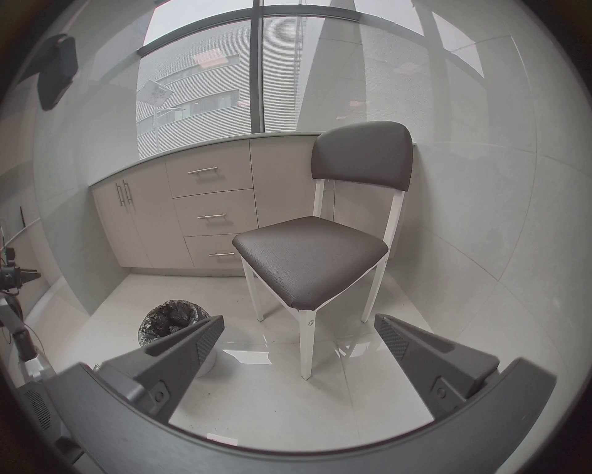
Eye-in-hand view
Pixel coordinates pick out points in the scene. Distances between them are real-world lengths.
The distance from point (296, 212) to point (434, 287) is 0.752 meters.
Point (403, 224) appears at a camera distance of 0.801 meters.
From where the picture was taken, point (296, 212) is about 0.762 meters away.
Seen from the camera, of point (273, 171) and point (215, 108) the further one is point (215, 108).
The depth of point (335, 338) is 0.609 meters.
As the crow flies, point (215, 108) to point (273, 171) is 0.817 meters.
